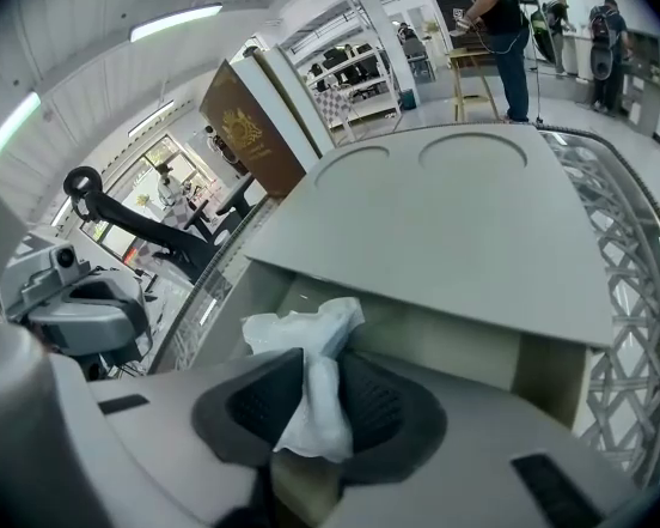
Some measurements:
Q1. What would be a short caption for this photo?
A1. Gripper holding crumpled white item

Q2. Say the depth of the spot at pixel column 356, row 96. Reply in plain English.
A2. The depth of the spot at pixel column 356, row 96 is 2667 mm.

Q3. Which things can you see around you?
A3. I can see a pale table with a drawer, a crumpled white item, a brown book-like object with a gold emblem, another robot arm, shelves, a wooden stool and some people.

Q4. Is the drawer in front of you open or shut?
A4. Open

Q5. Is the spot at pixel column 205, row 293 further back in the scene than the point seen at column 458, row 223?
A5. yes

